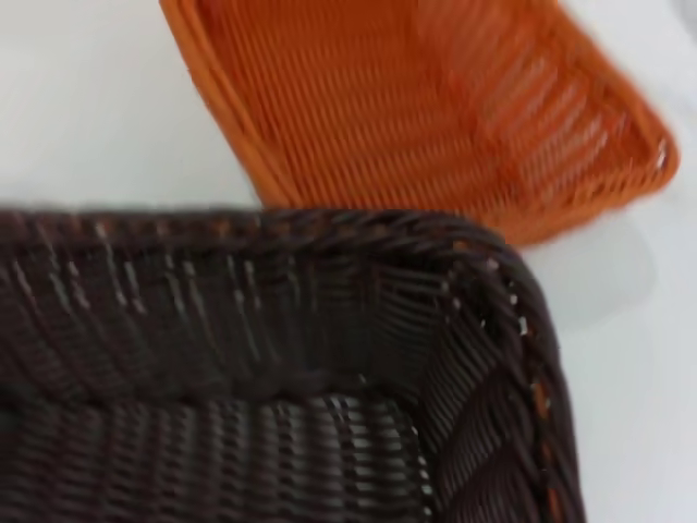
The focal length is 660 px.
<question>At what distance from the camera does the point at (45, 191) appear? A rough figure will do.</question>
<answer>around 36 centimetres</answer>
<question>Depth estimate for the point at (87, 201), please. A rough figure will do.</question>
<answer>around 35 centimetres</answer>
<question>How far is the point at (656, 327) from the point at (566, 227)? A rough figure will do.</question>
<answer>around 9 centimetres</answer>
<question>Distance of the point at (656, 327) from the lens? A rough figure will do.</question>
<answer>around 37 centimetres</answer>
<question>Estimate the real-world distance between the point at (45, 191) and the point at (590, 453). A rough figure will do.</question>
<answer>around 31 centimetres</answer>
<question>How far back from the lens is the point at (566, 227)? A rough figure will do.</question>
<answer>around 33 centimetres</answer>
<question>Of the point at (590, 453) and the point at (377, 67), is the latter farther from the camera?</question>
<answer>yes</answer>
